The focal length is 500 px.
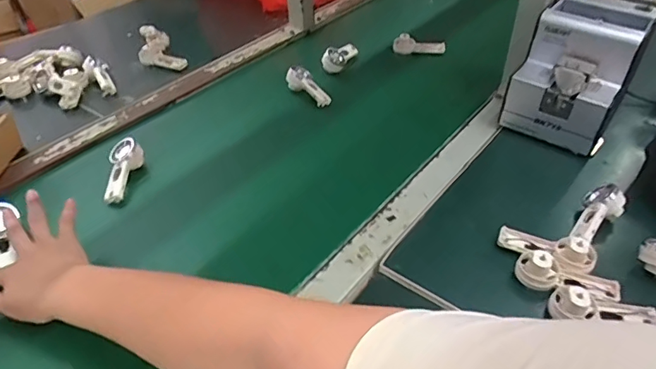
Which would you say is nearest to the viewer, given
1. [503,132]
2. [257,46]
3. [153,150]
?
[503,132]

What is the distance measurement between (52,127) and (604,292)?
84.2 centimetres

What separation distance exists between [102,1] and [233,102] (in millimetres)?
1352

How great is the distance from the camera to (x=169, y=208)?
2.638 ft

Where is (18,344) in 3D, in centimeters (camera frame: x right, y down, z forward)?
(-28.4, 14.7, 45.5)

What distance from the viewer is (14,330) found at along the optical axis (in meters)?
0.46

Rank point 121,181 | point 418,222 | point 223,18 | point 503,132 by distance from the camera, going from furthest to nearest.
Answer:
point 223,18 > point 503,132 > point 121,181 > point 418,222

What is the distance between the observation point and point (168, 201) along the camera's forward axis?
31.69 inches

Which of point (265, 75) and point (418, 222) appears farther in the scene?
point (265, 75)

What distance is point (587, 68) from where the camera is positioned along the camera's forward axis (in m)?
0.64

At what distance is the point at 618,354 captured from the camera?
0.20 m

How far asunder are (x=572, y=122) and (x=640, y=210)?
13.7 cm

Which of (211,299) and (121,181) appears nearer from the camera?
(211,299)

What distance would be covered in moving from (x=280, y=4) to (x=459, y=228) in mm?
655

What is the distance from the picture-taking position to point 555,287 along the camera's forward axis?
48.1cm

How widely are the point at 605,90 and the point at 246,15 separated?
87.5cm

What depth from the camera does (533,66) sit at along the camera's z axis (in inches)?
26.98

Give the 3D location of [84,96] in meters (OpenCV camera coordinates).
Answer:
(-0.397, -0.144, 0.808)

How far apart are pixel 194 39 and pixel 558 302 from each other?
1.08 meters

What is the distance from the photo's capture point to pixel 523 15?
2.267 ft

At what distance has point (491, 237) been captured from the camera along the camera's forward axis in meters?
0.54

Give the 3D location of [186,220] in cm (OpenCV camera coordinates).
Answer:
(-23.5, 6.0, 82.2)
